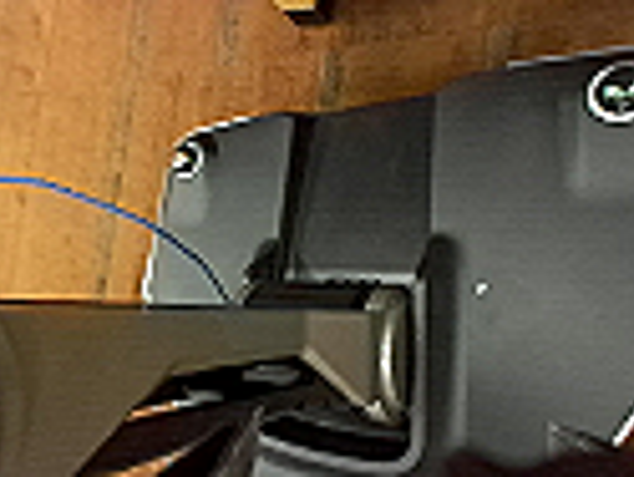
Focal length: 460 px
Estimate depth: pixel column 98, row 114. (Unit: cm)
About 127.8 centimetres.

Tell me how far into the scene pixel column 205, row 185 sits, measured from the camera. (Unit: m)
Roughly 0.647 metres.

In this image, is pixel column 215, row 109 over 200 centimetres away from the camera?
No.

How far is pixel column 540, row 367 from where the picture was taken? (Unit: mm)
It's roughly 388 millimetres from the lens.

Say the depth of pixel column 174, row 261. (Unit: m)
It's roughly 0.640 metres from the lens.

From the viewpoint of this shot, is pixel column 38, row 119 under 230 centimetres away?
Yes.

